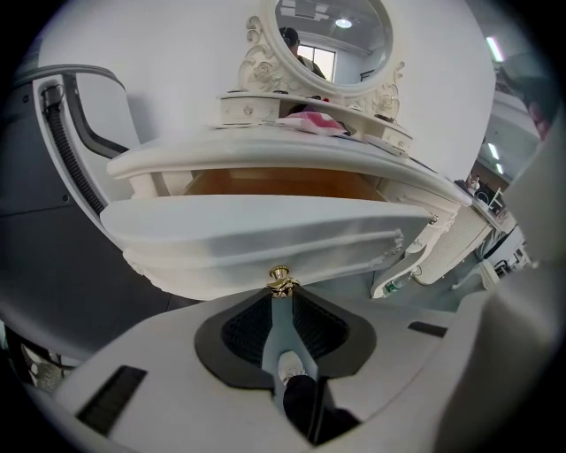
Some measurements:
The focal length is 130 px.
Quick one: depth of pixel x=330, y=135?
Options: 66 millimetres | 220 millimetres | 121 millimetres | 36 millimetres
220 millimetres
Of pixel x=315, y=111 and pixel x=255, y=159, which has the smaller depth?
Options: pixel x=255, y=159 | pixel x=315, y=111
pixel x=255, y=159
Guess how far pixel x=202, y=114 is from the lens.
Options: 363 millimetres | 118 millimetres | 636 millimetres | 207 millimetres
363 millimetres
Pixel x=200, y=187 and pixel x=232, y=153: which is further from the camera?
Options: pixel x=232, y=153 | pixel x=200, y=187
pixel x=200, y=187
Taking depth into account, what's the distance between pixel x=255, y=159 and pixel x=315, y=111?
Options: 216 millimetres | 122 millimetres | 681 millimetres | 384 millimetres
384 millimetres
